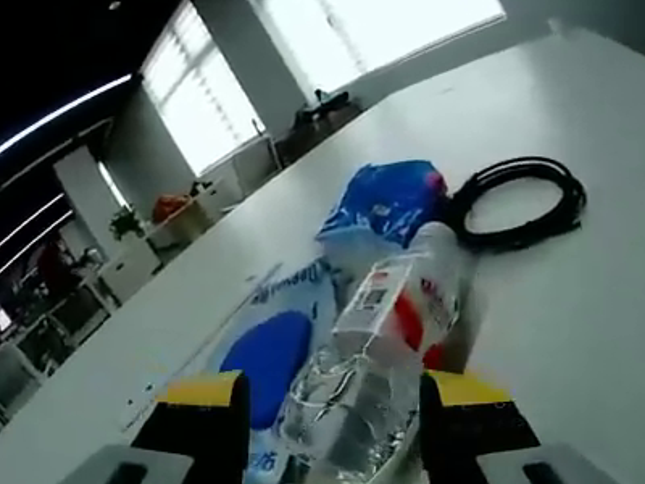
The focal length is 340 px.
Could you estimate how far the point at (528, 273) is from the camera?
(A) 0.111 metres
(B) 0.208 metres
B
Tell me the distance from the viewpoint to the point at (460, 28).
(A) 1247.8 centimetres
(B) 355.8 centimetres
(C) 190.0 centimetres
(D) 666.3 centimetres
C
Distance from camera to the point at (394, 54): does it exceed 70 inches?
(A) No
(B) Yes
B
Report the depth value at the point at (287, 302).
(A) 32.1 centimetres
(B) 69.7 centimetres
A
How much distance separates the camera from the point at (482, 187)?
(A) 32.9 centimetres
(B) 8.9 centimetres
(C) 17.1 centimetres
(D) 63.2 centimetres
A
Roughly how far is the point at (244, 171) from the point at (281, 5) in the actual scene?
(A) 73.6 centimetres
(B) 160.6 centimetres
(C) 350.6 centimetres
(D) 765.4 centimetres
B
